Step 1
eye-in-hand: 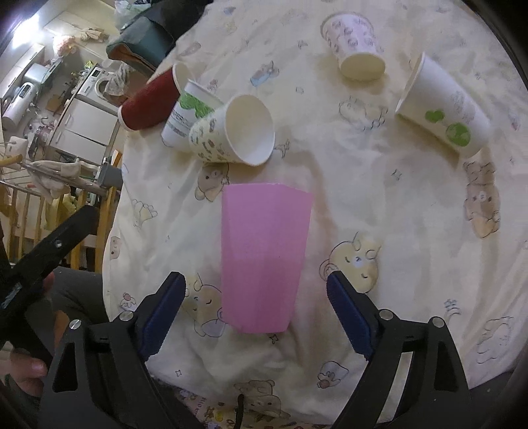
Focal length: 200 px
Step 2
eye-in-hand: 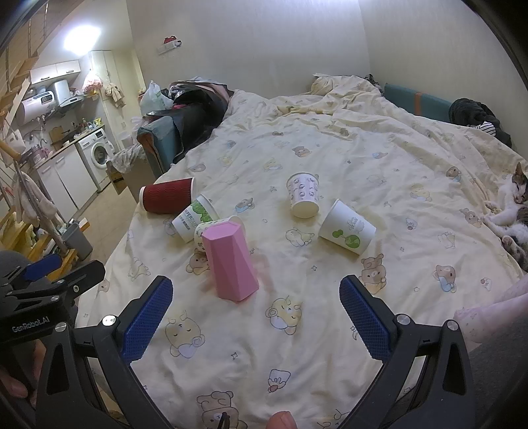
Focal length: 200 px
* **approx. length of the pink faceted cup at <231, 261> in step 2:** 11 cm
